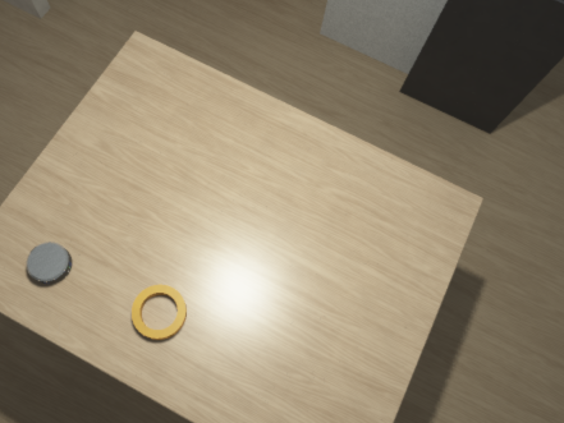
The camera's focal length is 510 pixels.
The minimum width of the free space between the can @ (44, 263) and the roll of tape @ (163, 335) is 6 inches.
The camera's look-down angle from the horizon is 69°.
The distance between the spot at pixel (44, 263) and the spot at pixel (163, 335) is 11 inches.
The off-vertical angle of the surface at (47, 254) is 90°.
